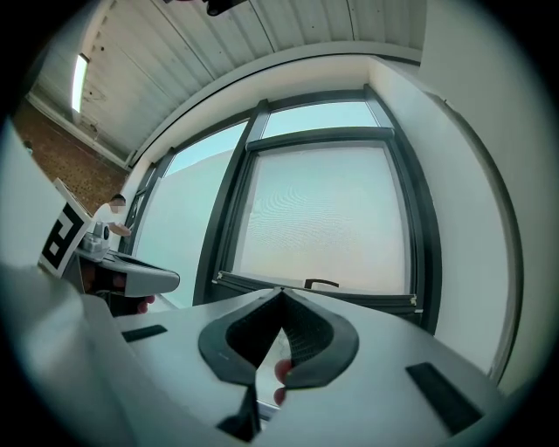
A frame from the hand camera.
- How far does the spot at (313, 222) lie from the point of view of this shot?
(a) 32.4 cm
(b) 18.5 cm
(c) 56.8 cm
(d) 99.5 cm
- (c) 56.8 cm
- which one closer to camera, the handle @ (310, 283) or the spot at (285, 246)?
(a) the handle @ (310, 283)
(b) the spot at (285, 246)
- (a) the handle @ (310, 283)
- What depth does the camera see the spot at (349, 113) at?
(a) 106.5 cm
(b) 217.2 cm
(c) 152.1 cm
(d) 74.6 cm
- (d) 74.6 cm
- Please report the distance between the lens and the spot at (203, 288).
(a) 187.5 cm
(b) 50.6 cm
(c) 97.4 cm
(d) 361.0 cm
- (b) 50.6 cm
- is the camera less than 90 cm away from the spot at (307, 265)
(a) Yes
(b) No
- (a) Yes
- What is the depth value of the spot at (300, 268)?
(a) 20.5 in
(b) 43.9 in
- (a) 20.5 in
